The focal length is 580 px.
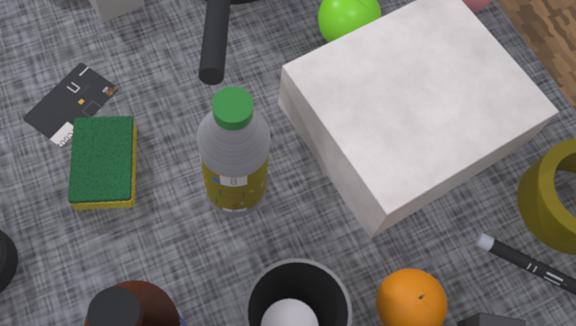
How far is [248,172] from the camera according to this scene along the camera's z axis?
47.0 centimetres

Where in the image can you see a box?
(410, 107)

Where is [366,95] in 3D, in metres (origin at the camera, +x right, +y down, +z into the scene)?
(0.073, -0.063, 0.545)

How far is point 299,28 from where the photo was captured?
0.660 meters

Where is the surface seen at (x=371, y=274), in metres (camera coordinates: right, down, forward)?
(0.079, 0.105, 0.553)

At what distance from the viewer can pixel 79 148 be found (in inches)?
21.90

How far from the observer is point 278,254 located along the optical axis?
1.820 ft

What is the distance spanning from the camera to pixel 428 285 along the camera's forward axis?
497 millimetres

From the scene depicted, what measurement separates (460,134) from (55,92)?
1.342 feet

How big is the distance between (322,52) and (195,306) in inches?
10.47

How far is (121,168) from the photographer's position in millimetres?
551

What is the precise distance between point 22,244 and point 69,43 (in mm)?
224

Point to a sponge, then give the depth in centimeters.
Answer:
(102, 163), 55.2 centimeters

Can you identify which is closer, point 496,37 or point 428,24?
point 428,24

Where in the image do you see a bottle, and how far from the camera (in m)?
[234,153], 0.447 m

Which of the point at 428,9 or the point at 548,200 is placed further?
the point at 428,9

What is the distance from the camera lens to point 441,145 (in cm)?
52.9

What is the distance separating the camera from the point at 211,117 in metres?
0.446

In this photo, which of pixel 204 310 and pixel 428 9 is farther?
pixel 428 9

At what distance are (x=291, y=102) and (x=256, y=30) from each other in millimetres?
123

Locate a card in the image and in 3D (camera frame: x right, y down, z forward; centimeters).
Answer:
(70, 103), at (-22.5, -6.1, 60.2)
